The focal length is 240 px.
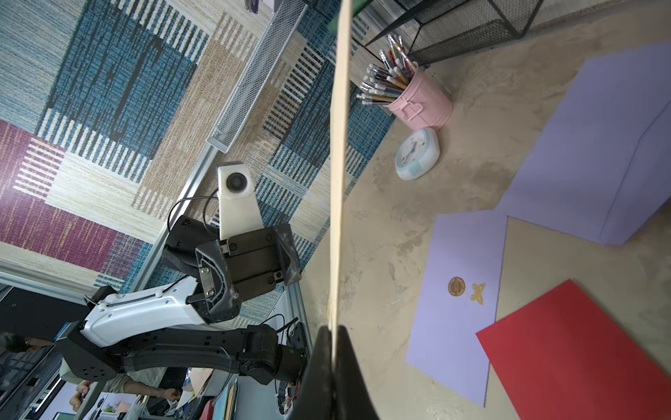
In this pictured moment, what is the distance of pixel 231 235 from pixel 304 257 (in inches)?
22.94

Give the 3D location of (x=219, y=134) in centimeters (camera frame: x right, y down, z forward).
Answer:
(-29.0, -17.7, 61.4)

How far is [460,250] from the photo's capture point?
34.6 centimetres

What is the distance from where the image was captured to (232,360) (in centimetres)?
44.3

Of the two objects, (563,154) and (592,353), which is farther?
(563,154)

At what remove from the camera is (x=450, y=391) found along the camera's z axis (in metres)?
0.280

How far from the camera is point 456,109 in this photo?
0.486 meters

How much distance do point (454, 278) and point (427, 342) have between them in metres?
0.091

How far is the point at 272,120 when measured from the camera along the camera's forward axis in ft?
2.184

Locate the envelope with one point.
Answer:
[339,146]

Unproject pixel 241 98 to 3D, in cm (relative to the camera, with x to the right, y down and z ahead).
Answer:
(-22.8, -26.1, 60.1)

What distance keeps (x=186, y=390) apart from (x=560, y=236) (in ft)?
3.877

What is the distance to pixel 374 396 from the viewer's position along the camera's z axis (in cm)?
36.0

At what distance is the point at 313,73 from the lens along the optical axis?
2.154 feet

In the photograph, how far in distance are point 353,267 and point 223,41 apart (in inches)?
23.66

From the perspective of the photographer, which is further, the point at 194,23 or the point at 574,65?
the point at 194,23

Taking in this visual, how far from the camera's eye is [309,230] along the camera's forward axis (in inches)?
31.62

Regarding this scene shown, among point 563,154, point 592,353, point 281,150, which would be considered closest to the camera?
point 592,353
